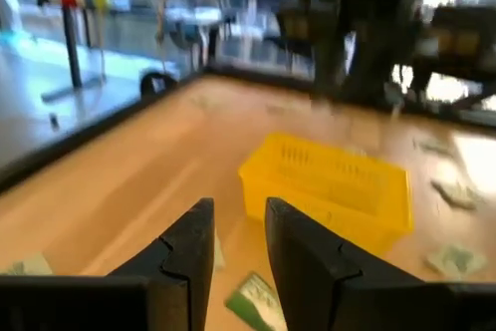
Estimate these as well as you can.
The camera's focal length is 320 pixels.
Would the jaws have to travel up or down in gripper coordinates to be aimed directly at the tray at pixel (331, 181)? down
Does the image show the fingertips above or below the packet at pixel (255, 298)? above
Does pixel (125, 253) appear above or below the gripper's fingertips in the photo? below
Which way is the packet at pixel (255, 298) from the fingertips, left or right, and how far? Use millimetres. 32 mm right
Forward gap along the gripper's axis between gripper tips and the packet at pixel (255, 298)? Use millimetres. approx. 104 mm
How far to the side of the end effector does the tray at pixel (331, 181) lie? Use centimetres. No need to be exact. 14 cm right
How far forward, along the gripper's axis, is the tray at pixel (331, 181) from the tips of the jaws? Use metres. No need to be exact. approx. 0.24 m
